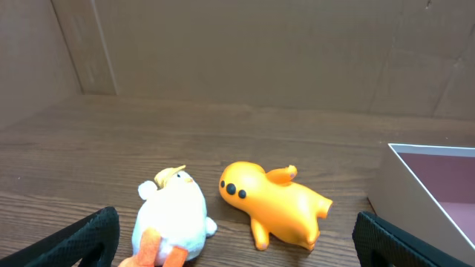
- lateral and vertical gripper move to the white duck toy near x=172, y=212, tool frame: 6 cm to the left, 10 cm down.
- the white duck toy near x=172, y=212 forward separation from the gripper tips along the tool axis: 11 cm.
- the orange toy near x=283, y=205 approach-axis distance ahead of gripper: 13 cm.
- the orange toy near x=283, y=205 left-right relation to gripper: Right.
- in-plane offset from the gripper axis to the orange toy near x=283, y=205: 5 cm to the right, 11 cm down.
